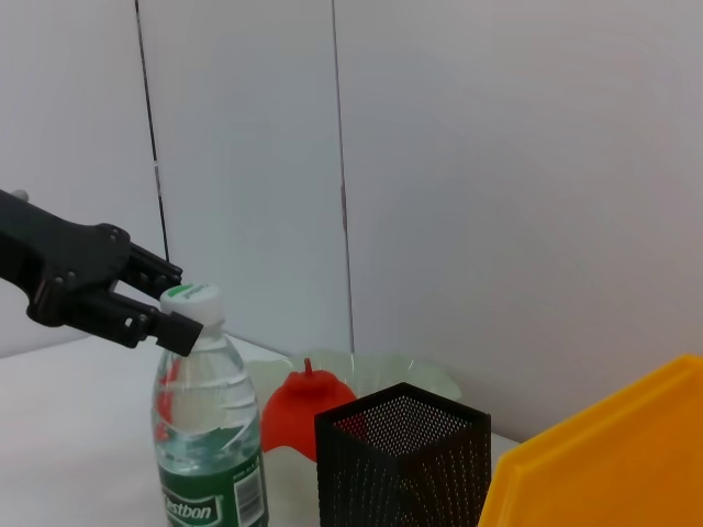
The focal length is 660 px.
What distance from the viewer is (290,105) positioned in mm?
722

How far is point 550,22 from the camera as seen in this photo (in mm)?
486

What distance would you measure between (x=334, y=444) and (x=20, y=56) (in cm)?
72.3

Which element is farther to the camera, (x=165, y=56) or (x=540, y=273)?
(x=165, y=56)

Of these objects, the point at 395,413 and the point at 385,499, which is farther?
the point at 395,413

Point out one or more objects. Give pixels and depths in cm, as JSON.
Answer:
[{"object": "bottle", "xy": [210, 450], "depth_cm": 37.3}, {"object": "orange", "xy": [309, 405], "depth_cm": 53.4}]

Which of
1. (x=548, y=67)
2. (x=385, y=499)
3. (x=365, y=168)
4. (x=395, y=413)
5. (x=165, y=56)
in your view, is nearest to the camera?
(x=385, y=499)

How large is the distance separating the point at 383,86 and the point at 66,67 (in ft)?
1.609

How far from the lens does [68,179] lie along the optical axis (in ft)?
2.954

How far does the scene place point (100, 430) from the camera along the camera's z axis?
25.25 inches

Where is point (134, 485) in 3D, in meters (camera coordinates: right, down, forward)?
(-0.179, 0.177, 0.536)

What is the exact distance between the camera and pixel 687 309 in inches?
17.88

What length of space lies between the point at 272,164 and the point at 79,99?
0.318m

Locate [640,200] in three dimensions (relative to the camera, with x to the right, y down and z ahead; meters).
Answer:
(0.194, -0.045, 0.463)

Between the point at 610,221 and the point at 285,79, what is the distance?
0.390 meters

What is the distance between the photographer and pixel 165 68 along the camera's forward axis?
35.39 inches

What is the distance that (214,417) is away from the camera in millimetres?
374

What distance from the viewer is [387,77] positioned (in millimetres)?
612
